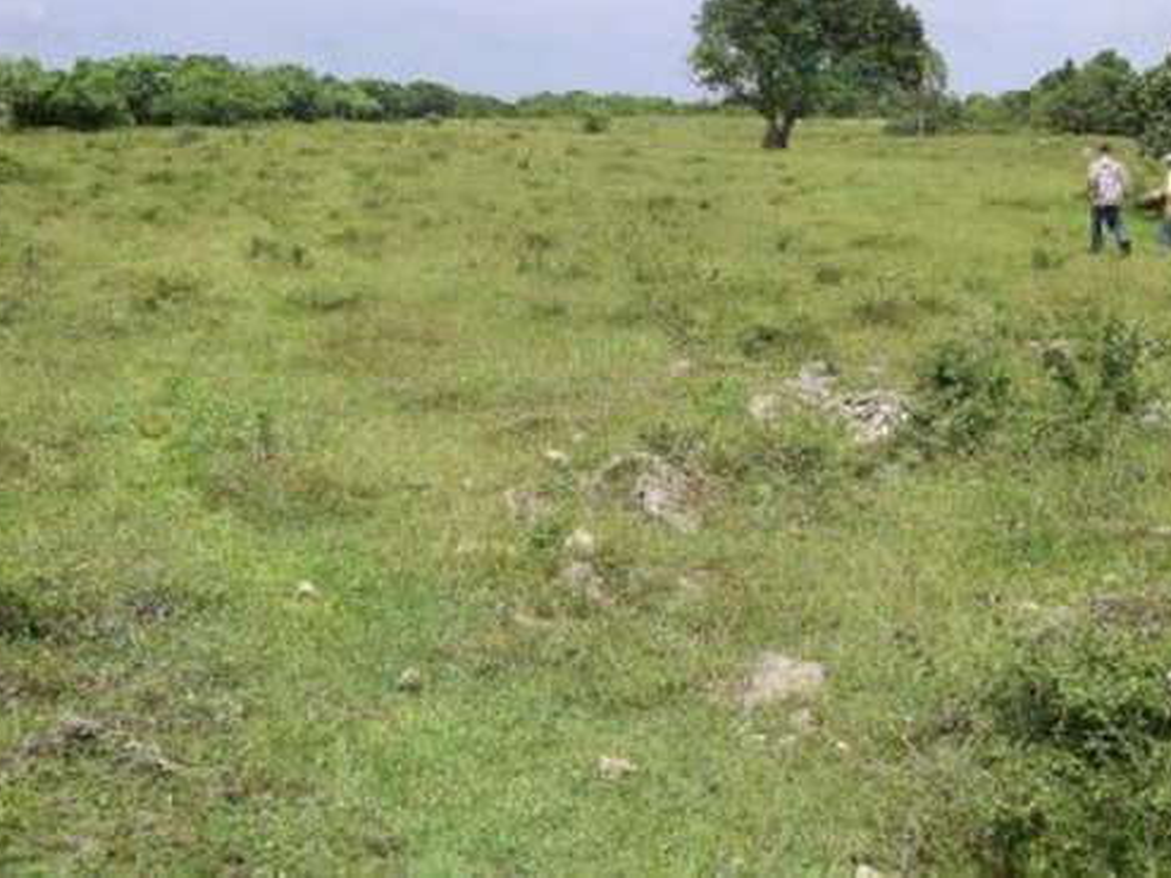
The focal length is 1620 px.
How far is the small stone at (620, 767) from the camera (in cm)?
807.8
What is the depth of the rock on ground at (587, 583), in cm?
1068.8
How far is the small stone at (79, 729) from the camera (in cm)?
780.9
